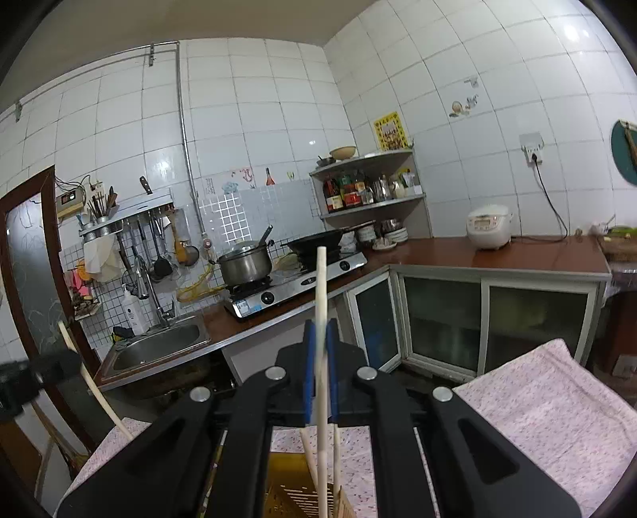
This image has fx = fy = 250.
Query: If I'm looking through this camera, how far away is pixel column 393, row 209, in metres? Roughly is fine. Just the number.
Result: 1.8
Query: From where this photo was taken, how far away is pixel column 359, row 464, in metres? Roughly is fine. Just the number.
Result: 0.3
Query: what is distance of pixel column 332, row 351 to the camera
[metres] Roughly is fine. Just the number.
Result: 0.1
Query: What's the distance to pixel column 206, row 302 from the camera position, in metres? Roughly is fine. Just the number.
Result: 1.3
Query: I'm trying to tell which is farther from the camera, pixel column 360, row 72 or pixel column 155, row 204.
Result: pixel column 360, row 72
